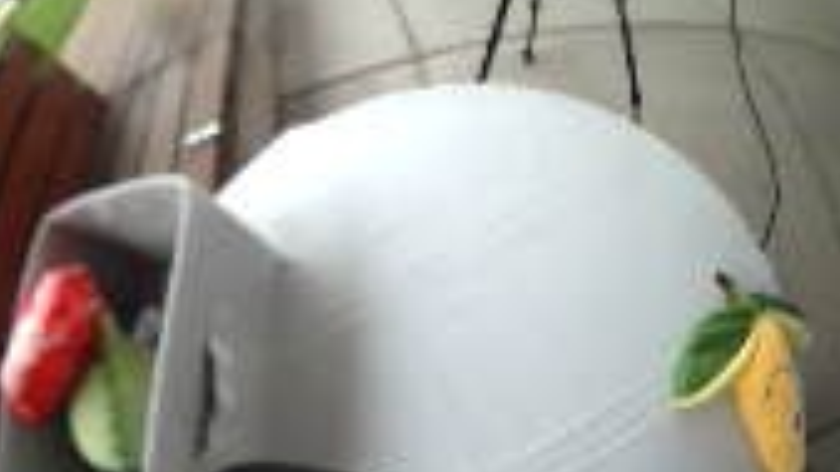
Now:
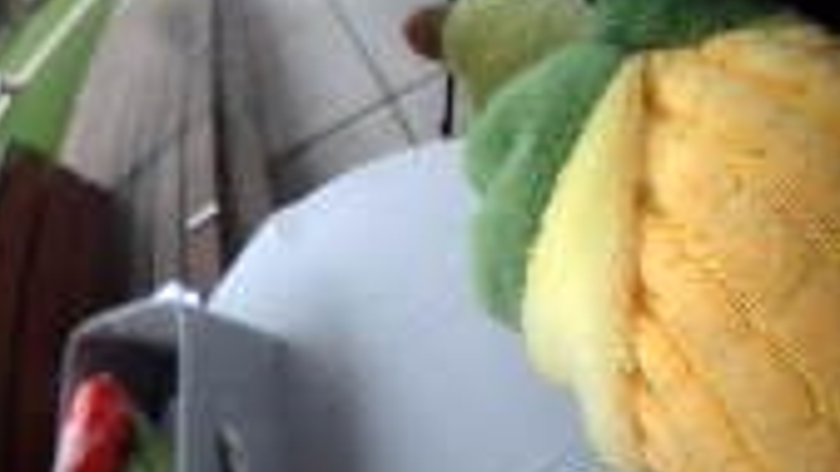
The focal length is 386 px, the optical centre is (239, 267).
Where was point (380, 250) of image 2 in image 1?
[410, 178]
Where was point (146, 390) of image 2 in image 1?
[120, 294]
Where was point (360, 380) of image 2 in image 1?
[369, 312]
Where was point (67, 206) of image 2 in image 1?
[58, 104]
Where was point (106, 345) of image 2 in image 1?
[83, 237]
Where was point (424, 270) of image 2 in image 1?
[458, 206]
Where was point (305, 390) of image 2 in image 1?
[304, 316]
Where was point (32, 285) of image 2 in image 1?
[9, 184]
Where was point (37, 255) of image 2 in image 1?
[19, 154]
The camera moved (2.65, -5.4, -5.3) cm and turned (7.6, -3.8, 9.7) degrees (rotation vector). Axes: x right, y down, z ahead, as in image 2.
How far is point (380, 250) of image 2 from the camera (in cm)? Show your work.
In image 1: (410, 178)
Lens distortion: too large to triangulate
Depth by eye ≈ 42.4 cm
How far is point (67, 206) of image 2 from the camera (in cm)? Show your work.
In image 1: (58, 104)
Lens distortion: too large to triangulate
Depth by eye ≈ 138.4 cm
